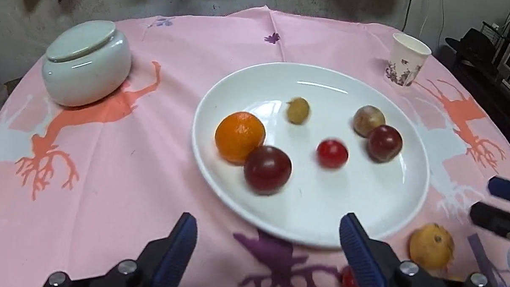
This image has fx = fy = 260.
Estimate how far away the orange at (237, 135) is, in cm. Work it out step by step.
True size ≈ 4.6 cm
Endpoints: (220, 154), (256, 117)
Size in the image = √((256 − 220)² + (154 − 117)²) = 52 px
Distance = focal length × true size ÷ size in the image = 260 × 4.6 ÷ 52 = 23.0 cm
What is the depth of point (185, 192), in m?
0.219
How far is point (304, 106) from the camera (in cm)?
28.9
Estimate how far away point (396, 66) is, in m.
0.377
